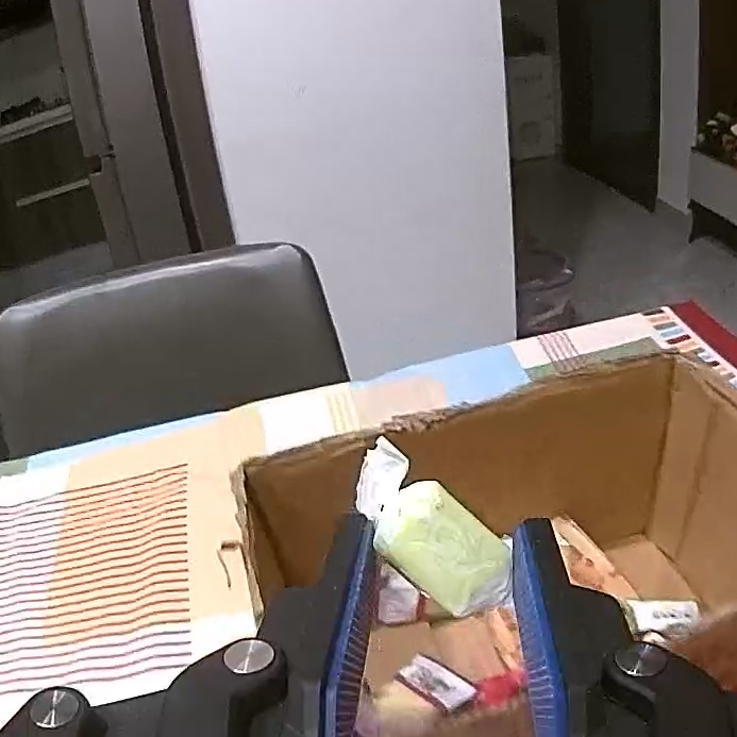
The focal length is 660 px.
Tell me the width of the pale green snack at column 441, row 548 in the real world. (Unit: centimetres) Digits only.
Answer:
1.7
Quick one: the pale green snack at column 441, row 548 or the brown cardboard box at column 702, row 504, which is farther out from the camera?
Answer:
brown cardboard box
Can u tell how long the pale green snack at column 441, row 548 is
(Unit: centimetres) Digits only.
Answer:
2.9
Roughly how far is the brown cardboard box at column 702, row 504 from the pale green snack at column 441, row 548 in the actual scene? (Unit: centimetres) Digits only.
Answer:
27.5
